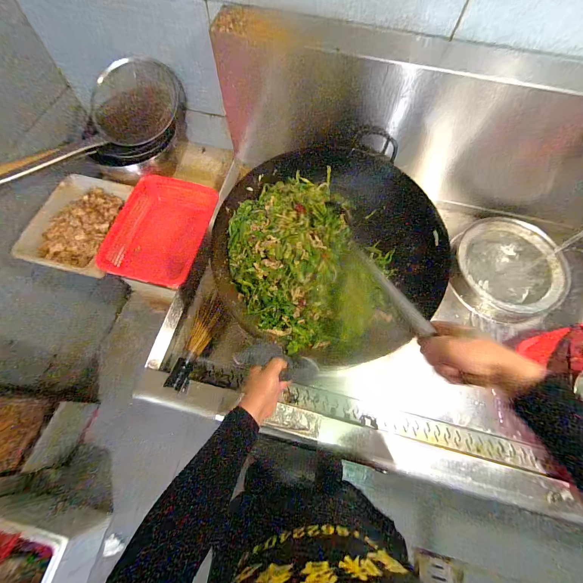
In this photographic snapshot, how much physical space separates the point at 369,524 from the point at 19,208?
1.180 metres

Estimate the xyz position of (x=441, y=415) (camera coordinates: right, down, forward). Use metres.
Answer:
(0.391, 0.323, 0.745)

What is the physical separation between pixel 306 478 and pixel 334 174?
76.0 cm

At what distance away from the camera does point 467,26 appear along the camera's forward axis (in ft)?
2.117

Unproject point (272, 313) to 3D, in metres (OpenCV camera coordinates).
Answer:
(-0.045, 0.050, 0.662)

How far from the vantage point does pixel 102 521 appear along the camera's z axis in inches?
45.37

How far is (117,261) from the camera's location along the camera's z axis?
901 mm

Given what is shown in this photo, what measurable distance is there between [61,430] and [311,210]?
1.386 metres

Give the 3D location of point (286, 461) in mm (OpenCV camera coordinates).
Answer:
(-12, 386, 651)

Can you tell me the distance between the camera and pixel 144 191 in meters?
0.936

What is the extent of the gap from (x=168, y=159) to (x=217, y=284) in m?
0.547

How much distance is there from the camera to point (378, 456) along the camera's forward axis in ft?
2.258

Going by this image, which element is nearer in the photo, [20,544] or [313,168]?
[313,168]

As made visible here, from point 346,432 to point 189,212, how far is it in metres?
0.836

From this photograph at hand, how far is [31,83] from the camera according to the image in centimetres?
96.1

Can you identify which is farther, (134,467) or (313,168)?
(134,467)

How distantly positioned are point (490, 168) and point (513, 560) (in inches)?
45.09

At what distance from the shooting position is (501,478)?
0.645 metres

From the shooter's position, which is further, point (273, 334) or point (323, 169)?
point (323, 169)

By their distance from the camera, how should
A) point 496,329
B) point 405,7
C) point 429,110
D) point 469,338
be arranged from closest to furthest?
point 469,338 < point 405,7 < point 496,329 < point 429,110

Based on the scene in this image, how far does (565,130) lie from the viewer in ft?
2.840

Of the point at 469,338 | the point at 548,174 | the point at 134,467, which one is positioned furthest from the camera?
the point at 134,467

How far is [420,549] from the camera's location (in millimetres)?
614
